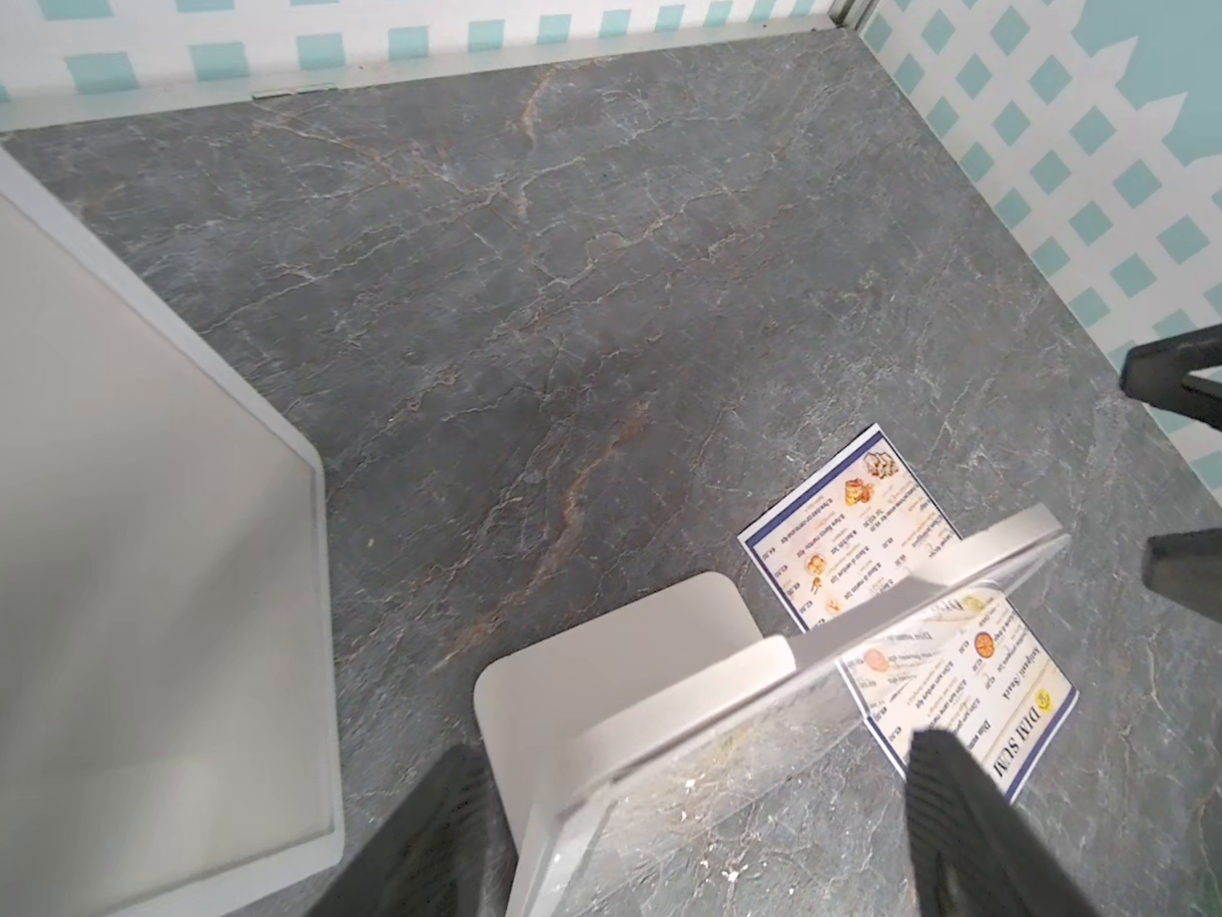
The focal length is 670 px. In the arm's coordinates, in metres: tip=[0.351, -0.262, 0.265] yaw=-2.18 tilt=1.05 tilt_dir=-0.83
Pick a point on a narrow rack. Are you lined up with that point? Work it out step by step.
Narrow rack: at (655, 718)
Where the gripper would land, going straight down: (605, 800)
Error right in the picture ≈ 0.009 m
Error up in the picture ≈ 0.014 m
Picture right, in the arm's axes = (cos(yaw), sin(yaw)) = (cos(-2.18), sin(-2.18)) = (-0.572, -0.820)
Picture up, in the arm's axes = (-sin(yaw), cos(yaw)) = (0.820, -0.572)
Move = error right × picture right + error up × picture up = 0.009 × (-0.572, -0.820) + 0.014 × (0.820, -0.572) = (0.006, -0.015) m
Goal = tip + move = (0.351, -0.262) + (0.006, -0.015) = (0.357, -0.277) m
Length of the move = √(0.006² + (-0.015)²) = 0.016 m
Lined up (within 0.02 m)? 0.016 < 0.02, so yes
